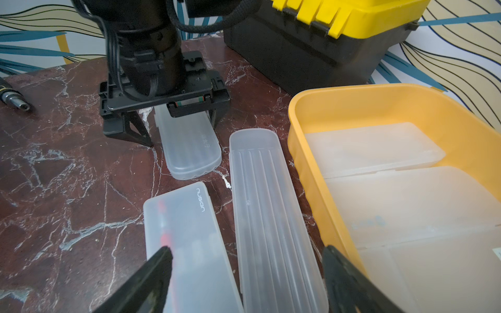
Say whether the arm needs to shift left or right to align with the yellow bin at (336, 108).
Should be right.
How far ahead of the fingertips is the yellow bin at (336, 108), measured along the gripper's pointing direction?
About 20.3 cm along the axis.
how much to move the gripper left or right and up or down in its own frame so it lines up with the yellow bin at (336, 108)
The gripper should go 13.4 cm right and 2.8 cm up.
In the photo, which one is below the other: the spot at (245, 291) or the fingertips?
In the photo, the spot at (245, 291) is below the fingertips.
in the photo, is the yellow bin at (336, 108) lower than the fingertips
No.
